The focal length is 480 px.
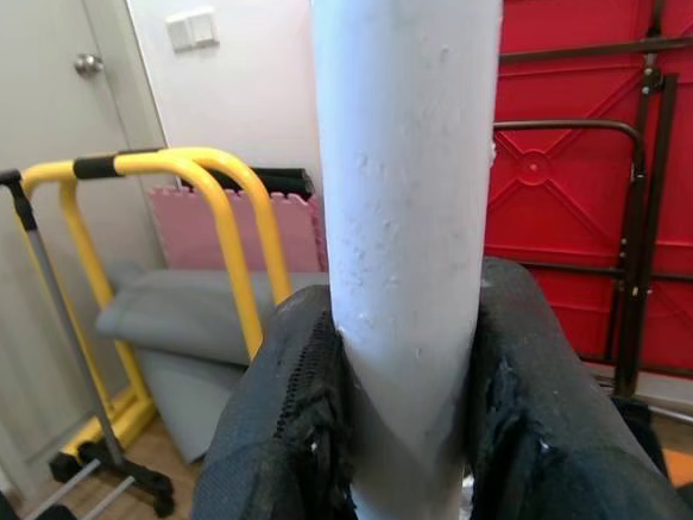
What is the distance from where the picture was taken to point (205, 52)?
3.815ft

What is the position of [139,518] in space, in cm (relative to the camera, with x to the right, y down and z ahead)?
(-44.9, 55.9, 105.4)

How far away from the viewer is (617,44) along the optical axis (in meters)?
0.766

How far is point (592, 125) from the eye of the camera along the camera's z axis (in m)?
0.817

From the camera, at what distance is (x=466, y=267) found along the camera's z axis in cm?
6.5

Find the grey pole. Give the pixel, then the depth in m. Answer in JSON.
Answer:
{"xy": [402, 207], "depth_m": 0.060}

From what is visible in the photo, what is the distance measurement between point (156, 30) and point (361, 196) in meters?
1.356

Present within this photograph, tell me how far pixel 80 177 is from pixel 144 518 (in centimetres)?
73.3

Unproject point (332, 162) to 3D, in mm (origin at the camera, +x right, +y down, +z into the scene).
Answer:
(-2, -13, 63)

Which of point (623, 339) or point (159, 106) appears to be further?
point (159, 106)

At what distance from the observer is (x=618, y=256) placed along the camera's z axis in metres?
0.889

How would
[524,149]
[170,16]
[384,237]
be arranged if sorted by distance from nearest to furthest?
[384,237], [524,149], [170,16]

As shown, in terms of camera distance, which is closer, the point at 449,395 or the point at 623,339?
the point at 449,395

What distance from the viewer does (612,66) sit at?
2.563ft

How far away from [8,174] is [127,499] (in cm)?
75.1

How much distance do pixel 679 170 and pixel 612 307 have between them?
27.4cm

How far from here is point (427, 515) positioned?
0.081 metres

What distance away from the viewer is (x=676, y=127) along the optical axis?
2.541 feet
